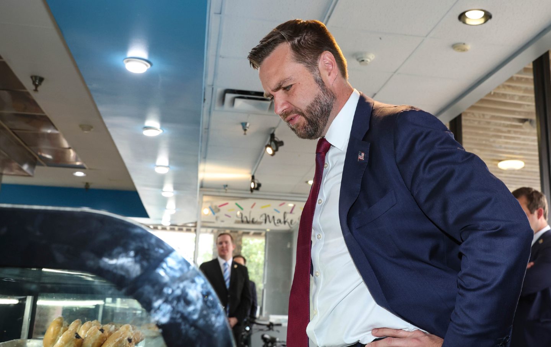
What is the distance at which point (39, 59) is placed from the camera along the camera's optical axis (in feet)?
13.1

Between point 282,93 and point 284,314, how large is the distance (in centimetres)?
756

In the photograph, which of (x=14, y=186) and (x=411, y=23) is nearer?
(x=411, y=23)

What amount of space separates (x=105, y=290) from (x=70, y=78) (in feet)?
13.6

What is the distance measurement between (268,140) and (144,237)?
5218mm

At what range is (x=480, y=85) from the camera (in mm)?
4012

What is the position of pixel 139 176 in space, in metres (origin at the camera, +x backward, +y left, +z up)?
(-6.62, 1.74, -0.03)

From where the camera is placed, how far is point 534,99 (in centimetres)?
362

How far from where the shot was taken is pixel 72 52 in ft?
10.3

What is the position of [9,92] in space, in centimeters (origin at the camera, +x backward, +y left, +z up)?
(-479, 247, 75)

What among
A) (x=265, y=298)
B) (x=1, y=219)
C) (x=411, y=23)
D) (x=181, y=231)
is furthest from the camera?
(x=181, y=231)

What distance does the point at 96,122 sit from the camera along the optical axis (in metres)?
5.61

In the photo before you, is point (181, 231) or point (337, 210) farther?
point (181, 231)

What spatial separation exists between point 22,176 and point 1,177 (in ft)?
2.73

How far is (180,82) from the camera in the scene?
3.51 metres

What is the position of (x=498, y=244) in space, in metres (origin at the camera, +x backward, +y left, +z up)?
(-0.88, -0.38, -0.12)

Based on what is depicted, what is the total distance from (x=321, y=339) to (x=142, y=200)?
7.72m

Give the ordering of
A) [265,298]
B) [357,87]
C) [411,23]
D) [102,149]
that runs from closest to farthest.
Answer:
[411,23] → [357,87] → [102,149] → [265,298]

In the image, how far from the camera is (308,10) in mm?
3082

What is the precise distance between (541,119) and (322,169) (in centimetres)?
280

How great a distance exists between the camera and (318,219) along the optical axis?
115cm

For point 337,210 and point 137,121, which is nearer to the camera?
point 337,210

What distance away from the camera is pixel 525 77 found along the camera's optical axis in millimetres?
3799
